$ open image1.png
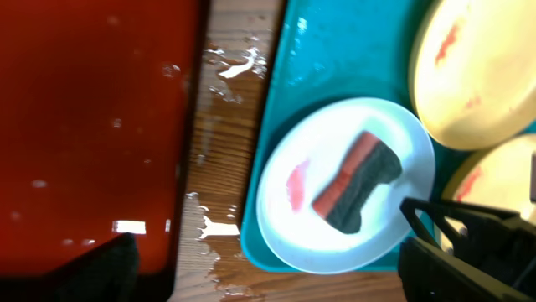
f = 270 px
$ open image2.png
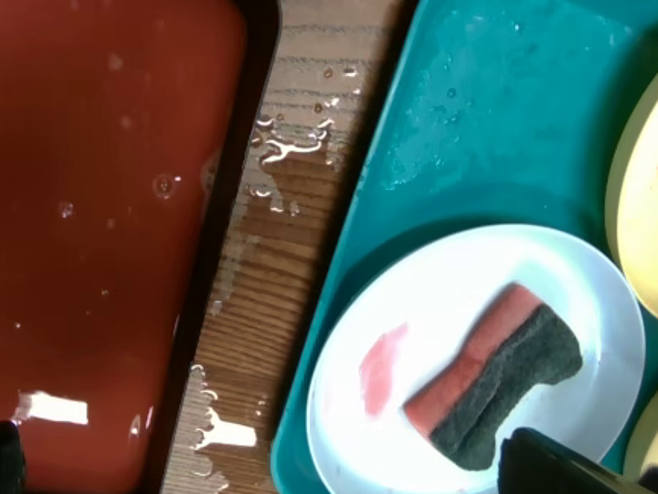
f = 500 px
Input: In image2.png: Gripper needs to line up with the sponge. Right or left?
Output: right
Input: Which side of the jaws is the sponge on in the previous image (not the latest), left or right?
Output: right
